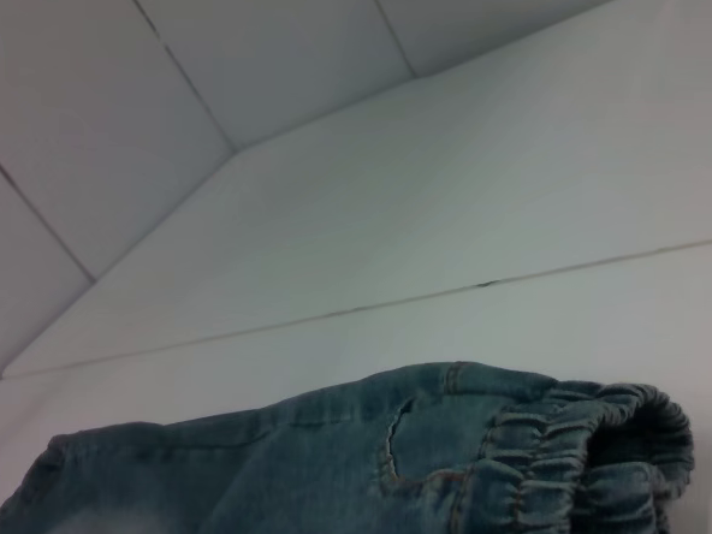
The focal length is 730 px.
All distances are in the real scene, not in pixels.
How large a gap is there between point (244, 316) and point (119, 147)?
53.3 centimetres

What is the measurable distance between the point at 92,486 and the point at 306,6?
742 mm

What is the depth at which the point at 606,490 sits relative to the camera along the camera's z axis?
0.247 meters

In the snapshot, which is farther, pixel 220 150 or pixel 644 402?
pixel 220 150

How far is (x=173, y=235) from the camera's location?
41.45 inches

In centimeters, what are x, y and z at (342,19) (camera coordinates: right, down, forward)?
(-1.9, -35.0, 103.9)

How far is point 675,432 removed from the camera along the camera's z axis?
0.291 m

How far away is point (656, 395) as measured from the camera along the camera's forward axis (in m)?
0.284

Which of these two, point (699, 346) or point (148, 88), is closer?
point (699, 346)

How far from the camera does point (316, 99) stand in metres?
1.136

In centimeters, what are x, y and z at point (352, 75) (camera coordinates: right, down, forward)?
(-0.4, -28.5, 108.6)

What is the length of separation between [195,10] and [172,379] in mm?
687

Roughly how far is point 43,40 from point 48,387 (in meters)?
0.500

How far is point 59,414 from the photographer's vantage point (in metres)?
0.712

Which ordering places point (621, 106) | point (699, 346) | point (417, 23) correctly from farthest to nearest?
point (417, 23) → point (621, 106) → point (699, 346)

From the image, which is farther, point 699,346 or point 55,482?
point 55,482

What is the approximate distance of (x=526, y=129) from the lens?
692 millimetres

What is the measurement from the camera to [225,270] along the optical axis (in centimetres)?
81.0

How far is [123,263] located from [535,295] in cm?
75.1

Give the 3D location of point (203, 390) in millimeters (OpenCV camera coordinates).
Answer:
(-122, 99, 588)

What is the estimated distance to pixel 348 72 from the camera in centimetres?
108.7

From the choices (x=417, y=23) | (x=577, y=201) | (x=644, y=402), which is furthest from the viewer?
(x=417, y=23)

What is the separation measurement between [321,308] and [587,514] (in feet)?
1.216
